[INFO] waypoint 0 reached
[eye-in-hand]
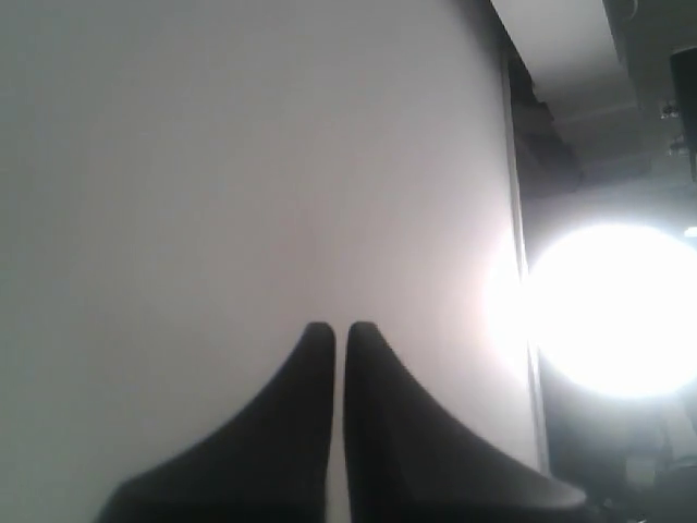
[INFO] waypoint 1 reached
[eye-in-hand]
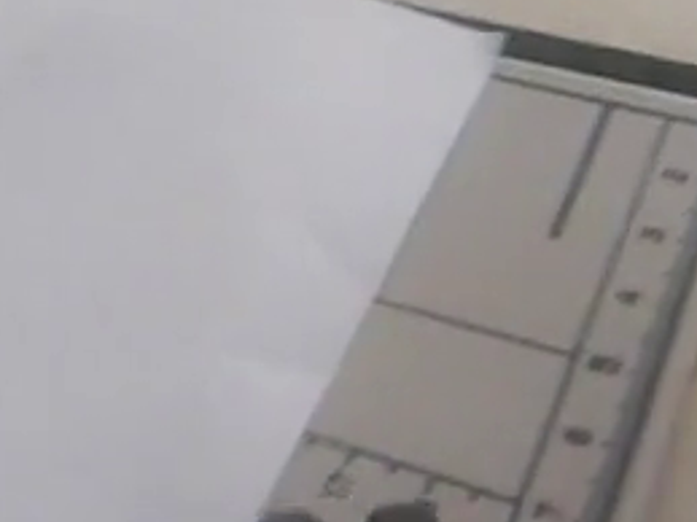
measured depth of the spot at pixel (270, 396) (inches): 6.1
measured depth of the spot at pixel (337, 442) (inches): 5.9
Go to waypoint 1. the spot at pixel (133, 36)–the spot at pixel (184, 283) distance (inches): 1.8
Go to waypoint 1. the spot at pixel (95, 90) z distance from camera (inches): 7.4
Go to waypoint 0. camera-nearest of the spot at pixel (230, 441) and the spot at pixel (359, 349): spot at pixel (230, 441)
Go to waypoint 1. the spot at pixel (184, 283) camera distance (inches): 6.5
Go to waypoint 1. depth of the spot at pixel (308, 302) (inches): 6.4
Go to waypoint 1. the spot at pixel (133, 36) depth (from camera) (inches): 7.6
